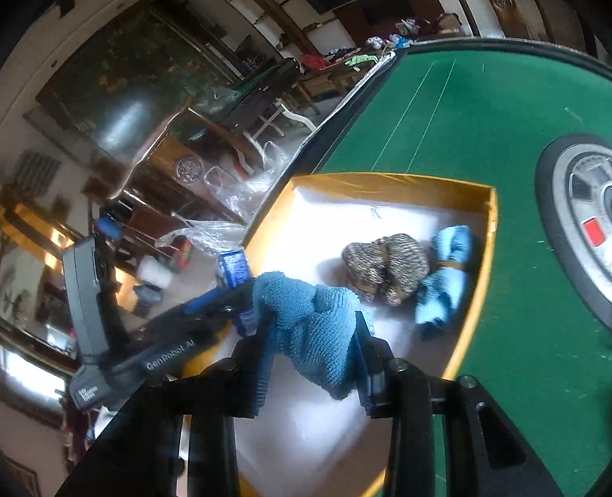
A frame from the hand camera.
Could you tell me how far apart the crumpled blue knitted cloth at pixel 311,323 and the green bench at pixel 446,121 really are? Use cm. Roughly 28.7 cm in a straight line.
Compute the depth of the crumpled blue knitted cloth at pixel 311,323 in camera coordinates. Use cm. Its depth is about 10.6 cm.
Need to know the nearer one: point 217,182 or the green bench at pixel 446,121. The green bench at pixel 446,121.
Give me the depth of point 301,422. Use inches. About 6.3 in from the camera.
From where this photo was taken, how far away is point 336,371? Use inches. Roughly 3.6 in from the viewpoint.
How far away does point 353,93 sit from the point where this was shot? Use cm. Roughly 38.3 cm.
